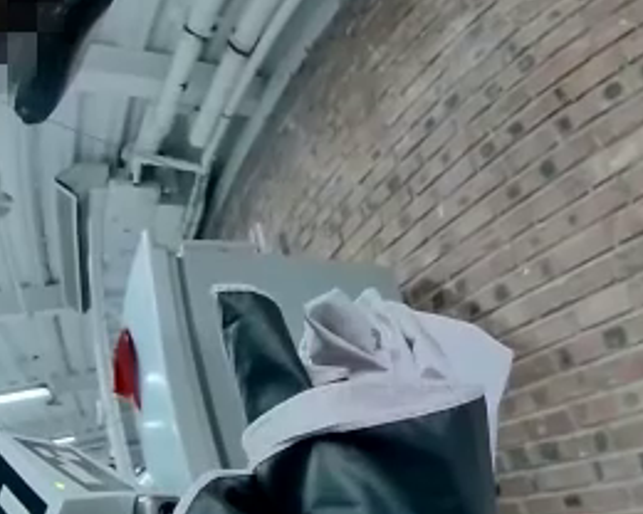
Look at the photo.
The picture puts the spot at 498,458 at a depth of 65.0 cm.
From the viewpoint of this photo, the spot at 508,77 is 75.7 cm away.
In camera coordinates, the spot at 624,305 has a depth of 49.9 cm.
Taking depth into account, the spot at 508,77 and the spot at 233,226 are 149.8 cm apart.
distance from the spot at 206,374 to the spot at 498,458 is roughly 61.9 cm
